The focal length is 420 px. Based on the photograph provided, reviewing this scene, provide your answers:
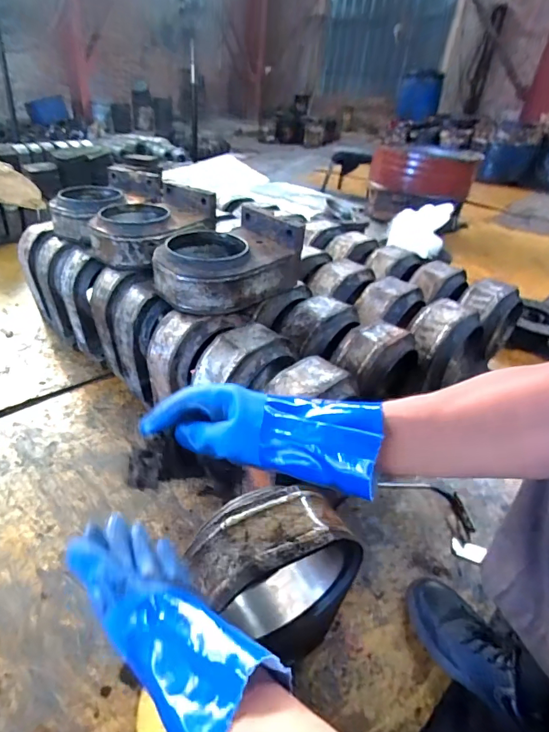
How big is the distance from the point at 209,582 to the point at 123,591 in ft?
0.493

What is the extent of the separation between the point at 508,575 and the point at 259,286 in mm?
671

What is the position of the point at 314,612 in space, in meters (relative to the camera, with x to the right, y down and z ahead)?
(0.050, 0.337, 0.598)

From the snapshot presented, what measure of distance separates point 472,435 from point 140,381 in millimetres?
828

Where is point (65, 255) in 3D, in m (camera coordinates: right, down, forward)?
(-0.616, -0.325, 1.160)

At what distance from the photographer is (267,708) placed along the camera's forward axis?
0.275m

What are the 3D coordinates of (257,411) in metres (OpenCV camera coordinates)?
(-0.019, 0.043, 0.403)

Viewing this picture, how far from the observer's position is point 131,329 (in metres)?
0.944

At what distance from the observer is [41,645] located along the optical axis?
0.626 m

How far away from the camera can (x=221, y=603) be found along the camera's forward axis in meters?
0.436

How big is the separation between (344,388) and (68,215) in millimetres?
968

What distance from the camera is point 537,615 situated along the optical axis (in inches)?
23.88

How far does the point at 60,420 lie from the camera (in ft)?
3.339

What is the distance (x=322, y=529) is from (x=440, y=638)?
1.183 feet

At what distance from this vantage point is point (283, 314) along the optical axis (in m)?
1.015

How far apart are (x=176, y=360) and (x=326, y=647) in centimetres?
56.5

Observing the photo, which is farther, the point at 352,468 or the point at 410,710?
the point at 410,710

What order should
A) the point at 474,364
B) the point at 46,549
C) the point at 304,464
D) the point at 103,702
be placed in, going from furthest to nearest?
the point at 474,364
the point at 46,549
the point at 103,702
the point at 304,464

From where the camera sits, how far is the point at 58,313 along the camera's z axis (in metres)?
1.257

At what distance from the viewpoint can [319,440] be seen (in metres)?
0.379

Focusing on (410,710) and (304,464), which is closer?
(304,464)

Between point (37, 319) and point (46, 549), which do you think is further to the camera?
point (37, 319)

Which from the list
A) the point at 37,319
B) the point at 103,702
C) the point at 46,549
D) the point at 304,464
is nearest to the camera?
the point at 304,464
